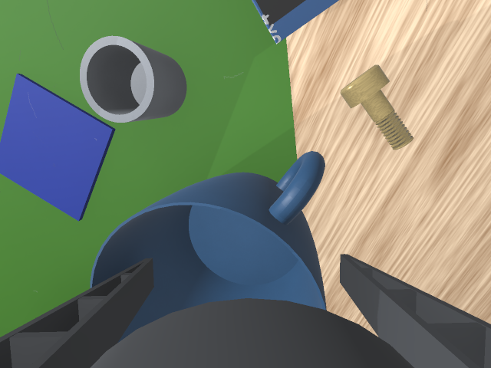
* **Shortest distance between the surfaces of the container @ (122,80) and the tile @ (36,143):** 0.024 m
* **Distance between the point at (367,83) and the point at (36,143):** 0.225 m
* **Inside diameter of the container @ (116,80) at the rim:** 0.034 m
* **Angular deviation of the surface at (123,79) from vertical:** 2 deg
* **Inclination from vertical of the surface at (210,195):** 1 deg
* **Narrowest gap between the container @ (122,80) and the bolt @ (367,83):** 0.092 m
